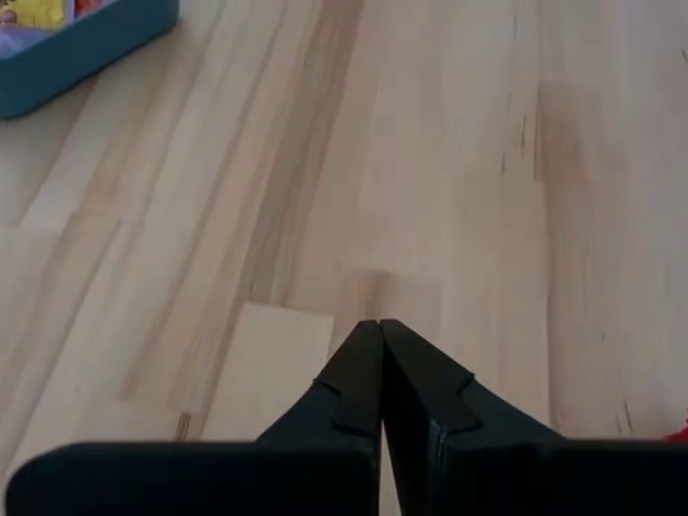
Query: nearer the camera? the spot at pixel (152, 376) or the spot at pixel (492, 46)
Result: It looks like the spot at pixel (152, 376) is nearer.
Query: Any idea how far the spot at pixel (561, 337) is from the spot at pixel (221, 337)? No need to be exact.
Result: My estimate is 15 centimeters.
Query: Is the spot at pixel (561, 337) more remote from the camera than the spot at pixel (144, 181)?
Result: No
Query: Using depth, how far is the spot at pixel (152, 376) from the spot at pixel (492, 46)? No need to be exact.
Result: Close to 27 centimeters.
